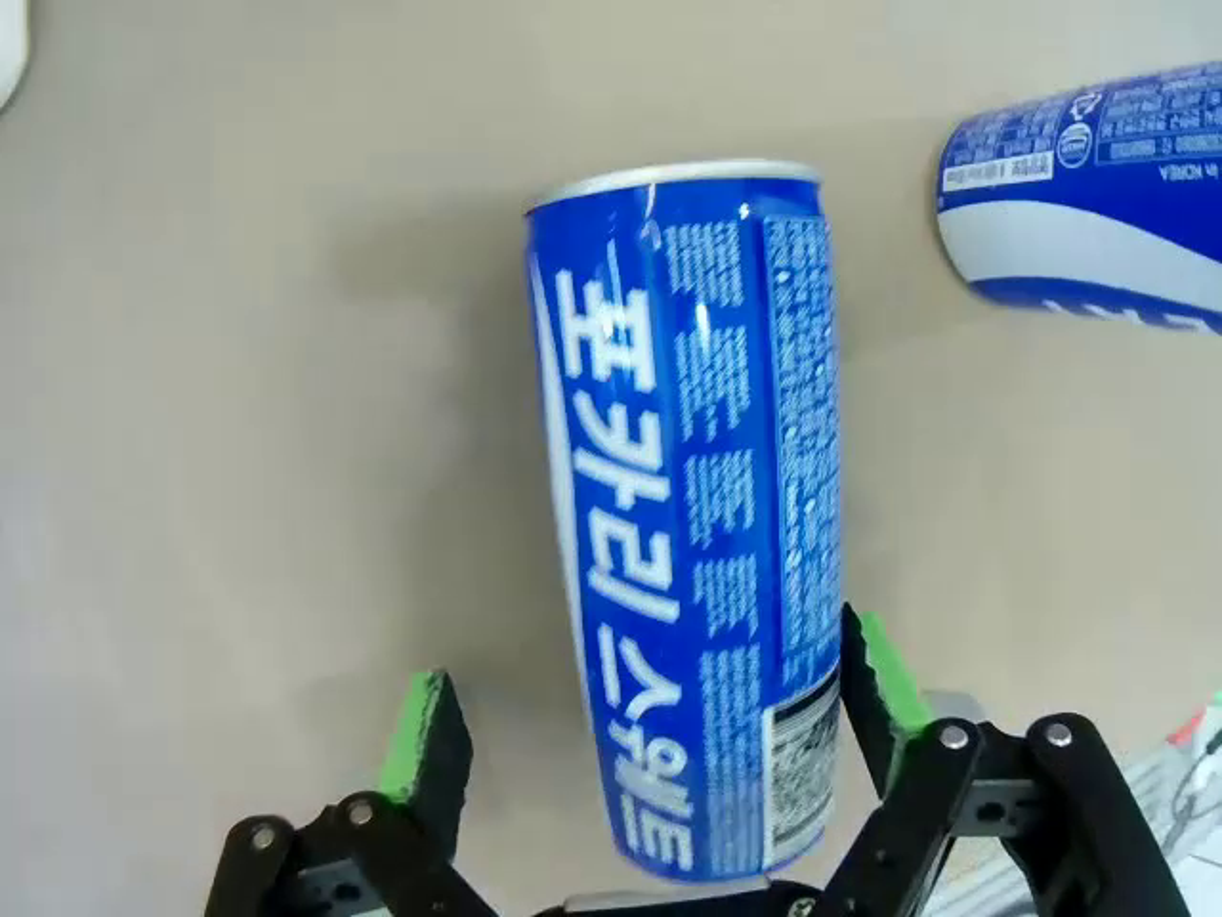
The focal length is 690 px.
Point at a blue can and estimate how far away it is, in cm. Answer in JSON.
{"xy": [680, 277], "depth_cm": 9.0}
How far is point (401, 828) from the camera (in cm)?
9.5
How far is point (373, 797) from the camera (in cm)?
10.2
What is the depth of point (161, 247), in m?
0.12
